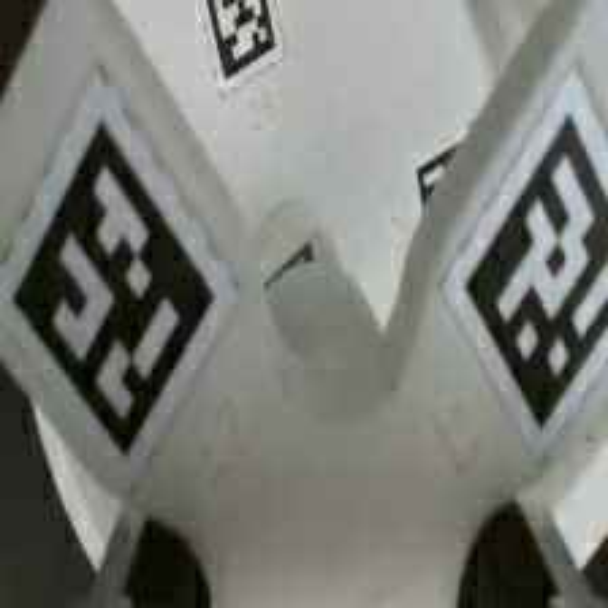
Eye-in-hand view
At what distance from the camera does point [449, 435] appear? ~6.5cm
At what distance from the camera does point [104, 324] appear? ~5.8cm
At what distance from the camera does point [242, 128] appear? ~16.4cm
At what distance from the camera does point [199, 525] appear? ~6.8cm
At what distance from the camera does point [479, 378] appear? ~6.3cm
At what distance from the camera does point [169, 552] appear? ~6.7cm
